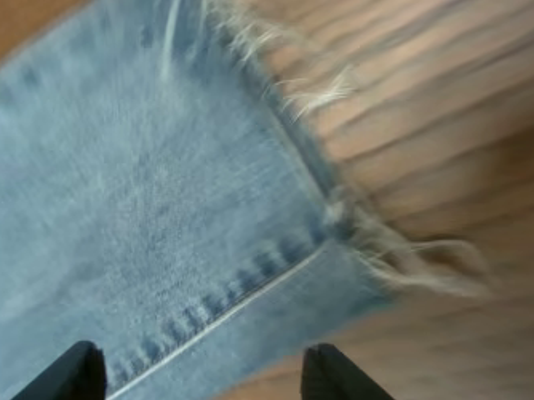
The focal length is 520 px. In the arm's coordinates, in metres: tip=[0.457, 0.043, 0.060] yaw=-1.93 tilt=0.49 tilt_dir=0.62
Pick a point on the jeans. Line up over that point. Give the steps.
Jeans: at (104, 212)
Where the gripper would land: (297, 260)
Error right in the image ≈ -0.072 m
Error up in the image ≈ 0.008 m
Image right, in the arm's axes = (cos(yaw), sin(yaw)) = (cos(-1.93), sin(-1.93)) = (-0.352, -0.936)
Image up, in the arm's axes = (-sin(yaw), cos(yaw)) = (0.936, -0.352)
Move = error right * image right + error up * image up = -0.072 * (-0.352, -0.936) + 0.008 * (0.936, -0.352) = (0.033, 0.065) m
Target = tip + move = (0.457, 0.043) + (0.033, 0.065) = (0.490, 0.108) m
Distance to move = sqrt(0.033^2 + 0.065^2) = 0.073 m
Lined up to begin with (within 0.02 m)? 0.073 >= 0.02, so no
